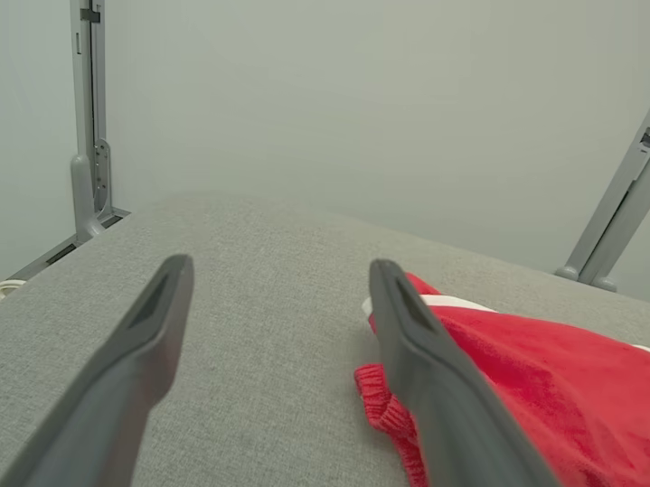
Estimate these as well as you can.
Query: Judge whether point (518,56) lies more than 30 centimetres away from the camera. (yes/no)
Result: Yes
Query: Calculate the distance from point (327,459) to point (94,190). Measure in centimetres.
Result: 85.1 centimetres
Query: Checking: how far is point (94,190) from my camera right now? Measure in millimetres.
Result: 891 millimetres
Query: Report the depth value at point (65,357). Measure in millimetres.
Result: 257 millimetres
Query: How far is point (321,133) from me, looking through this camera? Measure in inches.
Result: 32.7 inches
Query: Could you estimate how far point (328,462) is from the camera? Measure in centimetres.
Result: 23.7 centimetres
